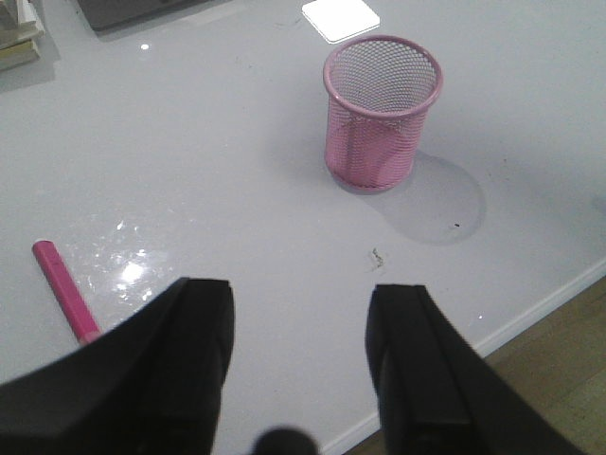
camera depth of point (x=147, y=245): 384 millimeters
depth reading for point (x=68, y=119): 457 millimeters
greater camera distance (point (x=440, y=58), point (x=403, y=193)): point (x=440, y=58)
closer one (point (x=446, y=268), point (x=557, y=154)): point (x=446, y=268)
